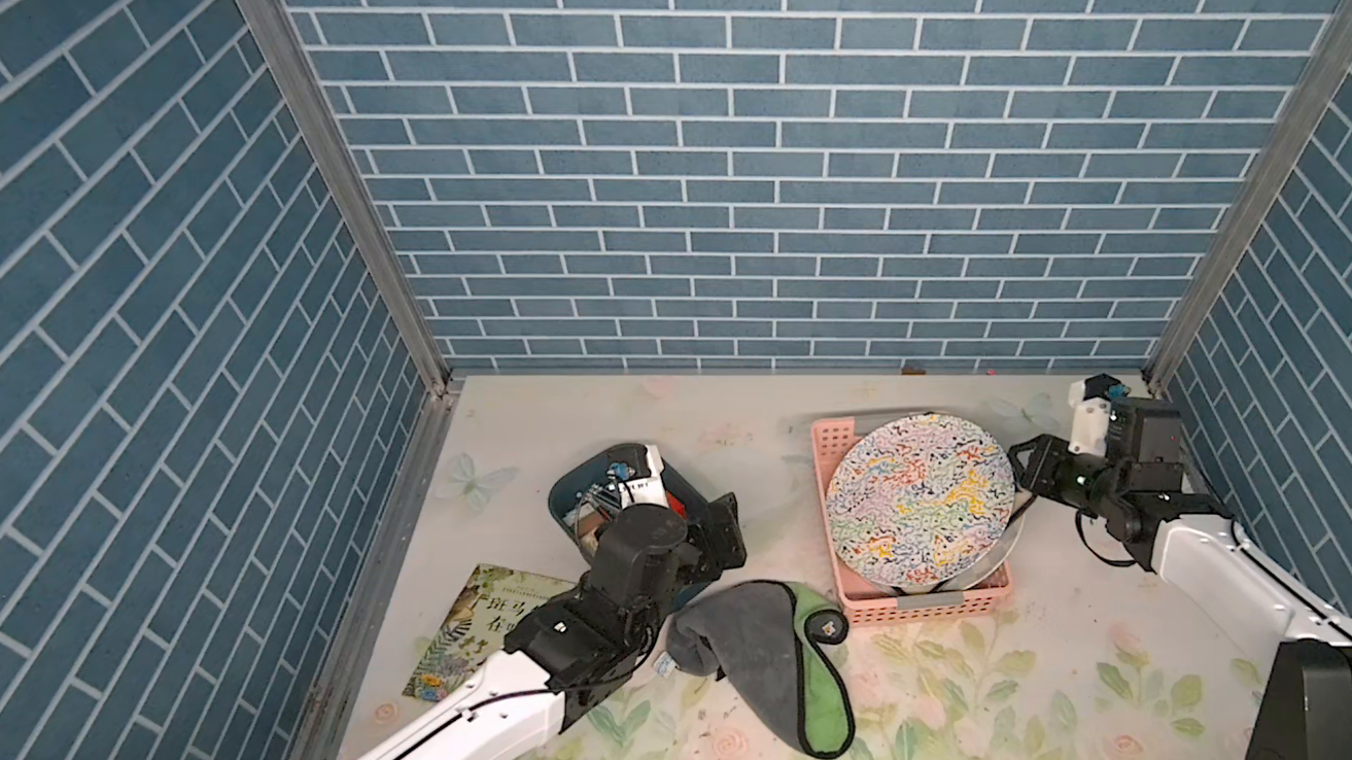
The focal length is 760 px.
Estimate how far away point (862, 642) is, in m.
0.942
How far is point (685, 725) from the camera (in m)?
0.872
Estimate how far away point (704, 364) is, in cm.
126.4
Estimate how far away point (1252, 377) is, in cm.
104.2
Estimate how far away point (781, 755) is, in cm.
85.6
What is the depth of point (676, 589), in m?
0.673
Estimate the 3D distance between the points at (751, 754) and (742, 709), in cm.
5.2
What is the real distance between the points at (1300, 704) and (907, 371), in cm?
86.0
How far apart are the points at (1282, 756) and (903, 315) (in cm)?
82.0
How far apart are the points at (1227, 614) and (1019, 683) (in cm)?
38.8
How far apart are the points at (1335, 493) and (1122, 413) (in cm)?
37.8
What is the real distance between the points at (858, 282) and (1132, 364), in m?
0.501
